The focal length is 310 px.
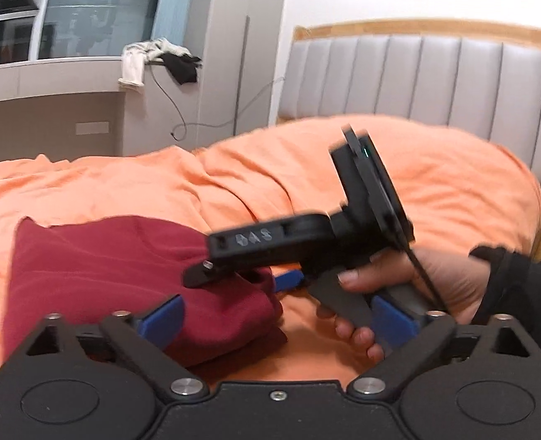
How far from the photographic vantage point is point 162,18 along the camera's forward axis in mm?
1742

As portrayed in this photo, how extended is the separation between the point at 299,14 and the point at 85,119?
1.564 meters

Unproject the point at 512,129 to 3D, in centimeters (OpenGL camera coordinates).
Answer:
(69.9, 26.6, -68.1)

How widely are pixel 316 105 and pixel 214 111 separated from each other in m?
0.738

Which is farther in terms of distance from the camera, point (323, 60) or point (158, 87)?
point (158, 87)

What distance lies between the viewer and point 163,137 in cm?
167.5

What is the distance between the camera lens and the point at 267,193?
471 millimetres

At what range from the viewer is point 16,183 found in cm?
44.8

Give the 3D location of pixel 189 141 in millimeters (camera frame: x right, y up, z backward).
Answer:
(-481, 464, -1770)

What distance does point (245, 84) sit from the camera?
1849mm

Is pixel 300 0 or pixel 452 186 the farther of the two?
pixel 300 0

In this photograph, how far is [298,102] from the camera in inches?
55.63

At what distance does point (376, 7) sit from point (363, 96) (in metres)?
0.592

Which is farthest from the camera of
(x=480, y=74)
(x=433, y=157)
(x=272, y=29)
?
(x=272, y=29)

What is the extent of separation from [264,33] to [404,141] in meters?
1.654

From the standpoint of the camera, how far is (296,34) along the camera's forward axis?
1432 millimetres

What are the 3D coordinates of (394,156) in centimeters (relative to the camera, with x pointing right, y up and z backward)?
(22.5, 11.6, -53.4)

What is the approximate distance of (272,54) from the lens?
6.137ft

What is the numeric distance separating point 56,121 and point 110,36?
31.86 inches

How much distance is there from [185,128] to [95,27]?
126.5cm

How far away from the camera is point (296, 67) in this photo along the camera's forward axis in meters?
1.405

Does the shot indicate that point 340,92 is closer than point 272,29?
Yes

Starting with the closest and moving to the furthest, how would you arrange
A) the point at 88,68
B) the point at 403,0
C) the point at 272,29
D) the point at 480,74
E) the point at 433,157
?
the point at 433,157 → the point at 480,74 → the point at 403,0 → the point at 88,68 → the point at 272,29
